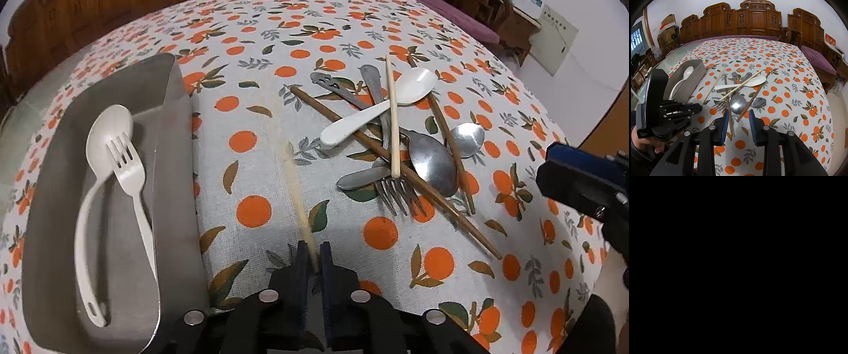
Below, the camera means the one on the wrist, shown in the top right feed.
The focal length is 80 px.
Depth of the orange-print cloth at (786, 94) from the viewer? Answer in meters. 0.221 meters
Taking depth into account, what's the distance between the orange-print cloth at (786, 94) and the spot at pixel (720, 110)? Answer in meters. 0.194 meters
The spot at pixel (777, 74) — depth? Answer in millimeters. 280 millimeters
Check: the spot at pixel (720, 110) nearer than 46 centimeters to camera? yes
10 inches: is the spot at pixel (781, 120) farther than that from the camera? no
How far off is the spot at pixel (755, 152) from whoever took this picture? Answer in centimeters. 13.8 centimeters
